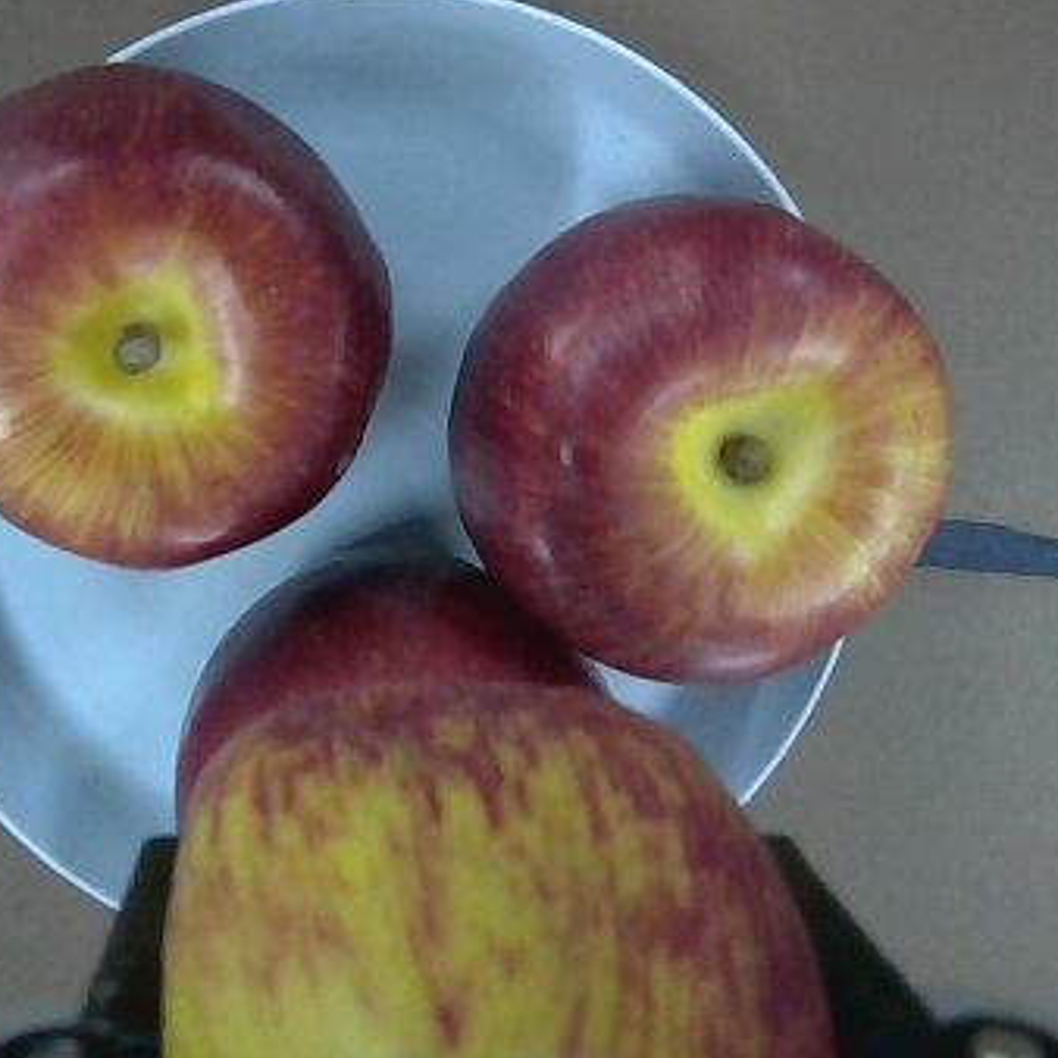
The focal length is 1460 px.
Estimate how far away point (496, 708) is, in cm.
13.2
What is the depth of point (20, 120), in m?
0.208
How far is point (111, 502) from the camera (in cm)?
20.9
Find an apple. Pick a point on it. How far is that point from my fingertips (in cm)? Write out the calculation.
Where the fingertips would meet: at (467, 909), depth ≈ 16.0 cm
Apple: at (136, 277), depth ≈ 20.4 cm
Ahead = object depth - fingertip depth = 20.4 - 16.0 = 4.4 cm
Right of the fingertips ≈ -4.3 cm
Down from the fingertips ≈ -7.3 cm
Straight-line distance = √(ahead² + right² + down²) = √(4.4² + (-4.3)² + (-7.3)²) = 9.5 cm
